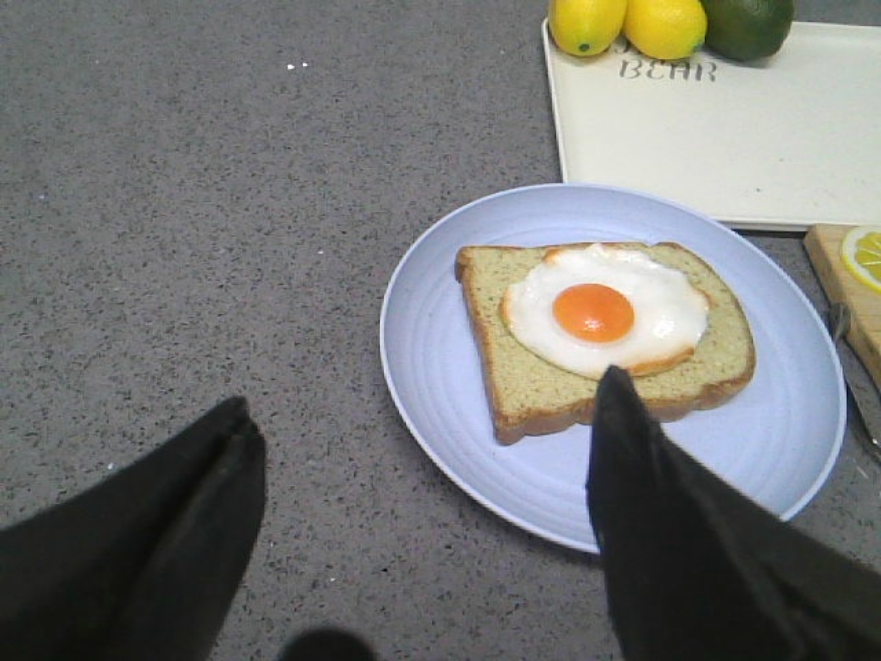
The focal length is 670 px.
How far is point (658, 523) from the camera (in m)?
0.090
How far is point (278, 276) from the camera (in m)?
0.394
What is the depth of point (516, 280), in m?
0.362
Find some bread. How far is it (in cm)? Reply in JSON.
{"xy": [537, 398], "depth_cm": 31.7}
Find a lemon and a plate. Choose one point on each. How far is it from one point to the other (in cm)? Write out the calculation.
Lemon: at (585, 26), depth: about 52.8 cm
Plate: at (772, 441), depth: about 32.7 cm
Offset in the image plane: about 28.4 cm
Depth offset = 52.8 - 32.7 = 20.1 cm
Total distance = sqrt(offset in the image plane^2 + depth offset^2) = sqrt(28.4^2 + 20.1^2) = 34.8 cm
